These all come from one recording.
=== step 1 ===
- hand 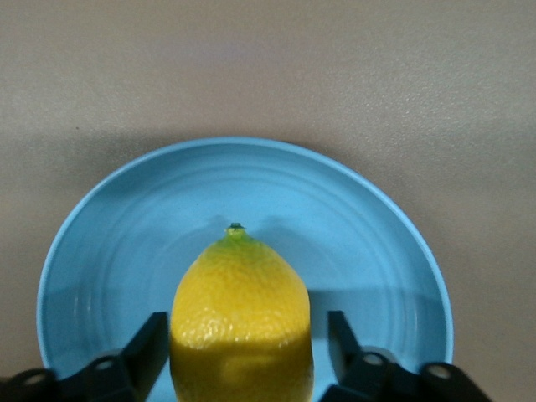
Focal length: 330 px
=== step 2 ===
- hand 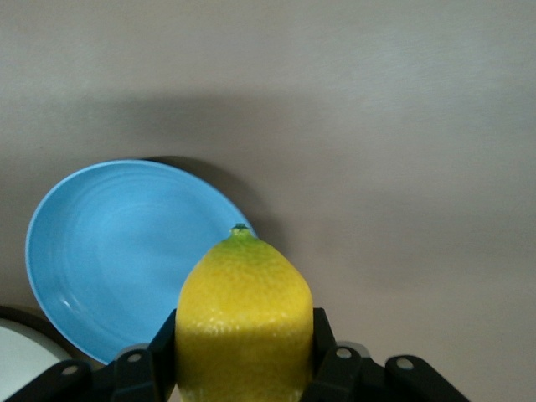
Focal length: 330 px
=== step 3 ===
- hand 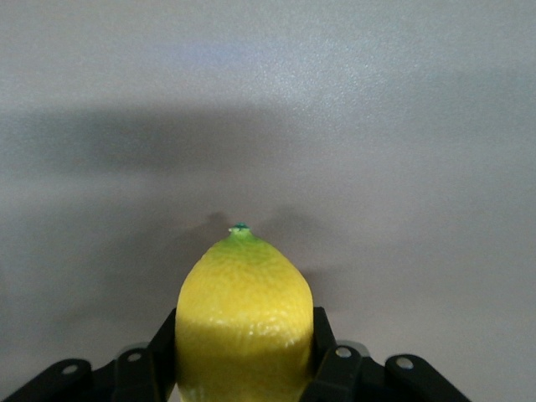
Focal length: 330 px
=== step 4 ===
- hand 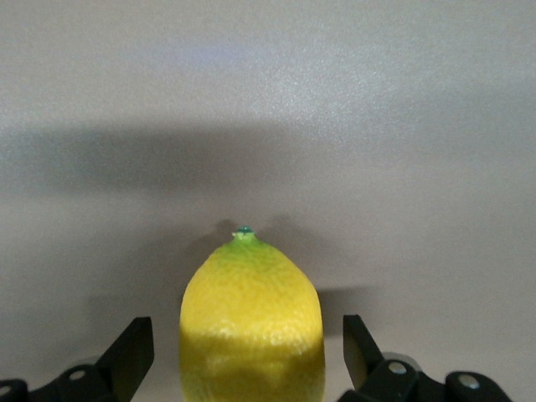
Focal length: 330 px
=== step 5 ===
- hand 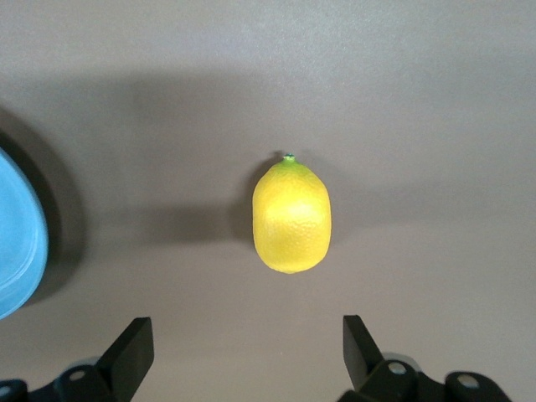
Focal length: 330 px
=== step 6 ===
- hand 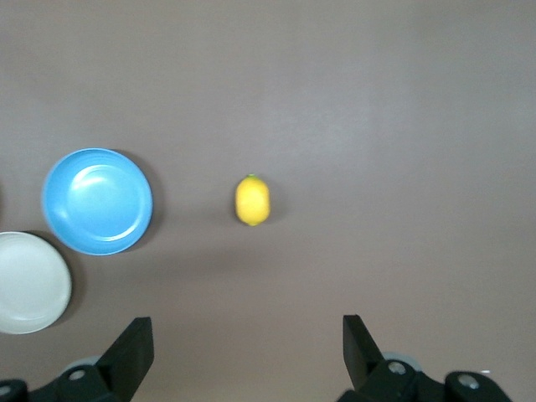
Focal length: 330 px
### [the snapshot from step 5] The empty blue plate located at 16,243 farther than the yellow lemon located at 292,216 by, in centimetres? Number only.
4.1

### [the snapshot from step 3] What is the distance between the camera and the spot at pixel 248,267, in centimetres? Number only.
12.5

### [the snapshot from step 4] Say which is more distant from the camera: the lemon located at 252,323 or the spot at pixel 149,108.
spot at pixel 149,108

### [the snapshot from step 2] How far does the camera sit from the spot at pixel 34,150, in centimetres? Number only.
26.2

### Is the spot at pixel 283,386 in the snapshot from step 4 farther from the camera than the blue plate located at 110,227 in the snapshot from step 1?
no

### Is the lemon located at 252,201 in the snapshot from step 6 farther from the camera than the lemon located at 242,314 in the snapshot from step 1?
yes

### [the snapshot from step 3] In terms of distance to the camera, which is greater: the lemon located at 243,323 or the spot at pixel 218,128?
spot at pixel 218,128

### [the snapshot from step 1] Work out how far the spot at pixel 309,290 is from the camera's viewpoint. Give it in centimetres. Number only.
16.7

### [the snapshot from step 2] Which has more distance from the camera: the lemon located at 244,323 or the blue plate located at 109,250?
blue plate

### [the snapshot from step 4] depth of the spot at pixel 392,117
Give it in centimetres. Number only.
14.6

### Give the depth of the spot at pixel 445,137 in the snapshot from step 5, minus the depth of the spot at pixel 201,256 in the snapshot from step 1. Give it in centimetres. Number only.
12.6

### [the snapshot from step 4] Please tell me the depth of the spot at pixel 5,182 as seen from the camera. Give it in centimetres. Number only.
14.3

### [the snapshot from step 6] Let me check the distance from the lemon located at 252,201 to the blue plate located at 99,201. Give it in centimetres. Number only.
29.6

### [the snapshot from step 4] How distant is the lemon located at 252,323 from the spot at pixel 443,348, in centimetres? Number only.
13.0

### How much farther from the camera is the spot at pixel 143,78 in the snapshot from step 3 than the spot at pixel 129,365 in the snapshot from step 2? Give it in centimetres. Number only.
3.8

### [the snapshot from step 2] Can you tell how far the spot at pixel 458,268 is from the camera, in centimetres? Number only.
26.7

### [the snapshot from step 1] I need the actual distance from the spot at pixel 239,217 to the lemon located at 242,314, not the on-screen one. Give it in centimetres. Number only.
6.0

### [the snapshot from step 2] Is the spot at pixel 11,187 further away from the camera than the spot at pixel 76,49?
yes

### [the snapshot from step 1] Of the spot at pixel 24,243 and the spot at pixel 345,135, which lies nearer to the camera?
spot at pixel 345,135

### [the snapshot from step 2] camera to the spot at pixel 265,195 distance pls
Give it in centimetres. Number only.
26.0

